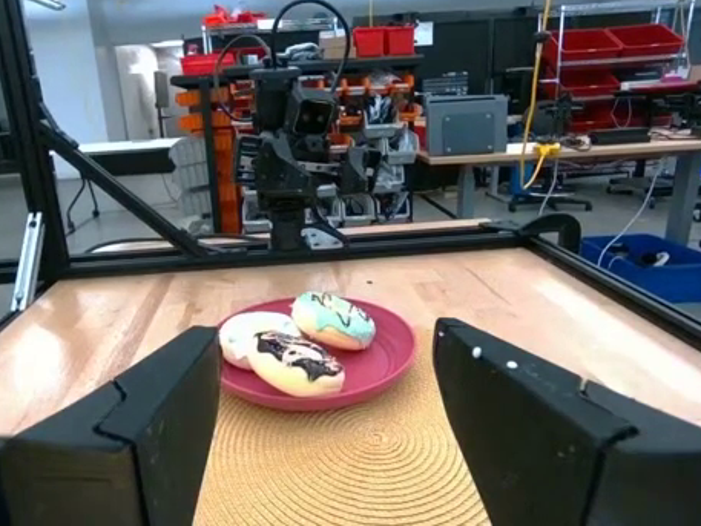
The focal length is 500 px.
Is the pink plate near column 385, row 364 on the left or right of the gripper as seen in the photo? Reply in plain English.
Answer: Should be right.
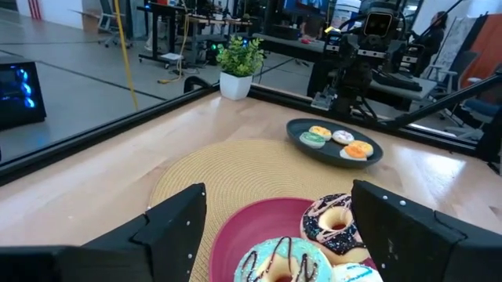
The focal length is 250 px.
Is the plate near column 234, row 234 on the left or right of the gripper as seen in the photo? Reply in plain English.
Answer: Should be left.
